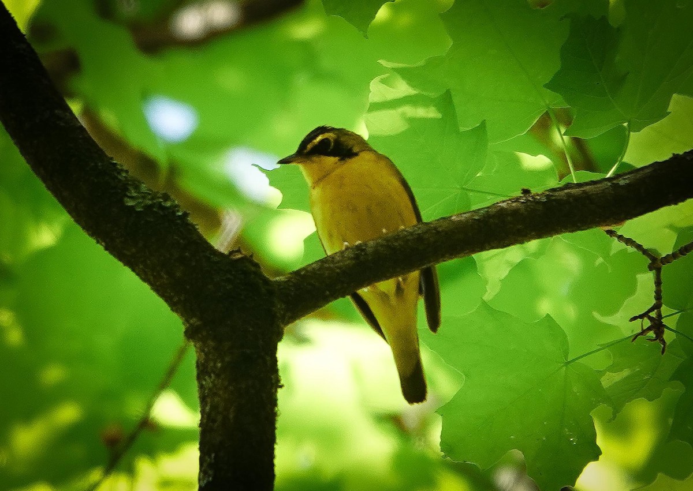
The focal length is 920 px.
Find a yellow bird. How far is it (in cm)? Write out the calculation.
Location: (362, 217)
Edge pixels: (327, 126), (425, 398)
Apparent size = sqrt((425 - 327)^2 + (398 - 126)^2) = 289 px
Physical size ≈ 12.3 cm
Depth = focal length * physical size / apparent size = 920 * 12.3 / 289 = 39.2 cm
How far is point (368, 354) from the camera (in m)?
0.442
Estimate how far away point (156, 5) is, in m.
0.451
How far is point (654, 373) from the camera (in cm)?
31.7
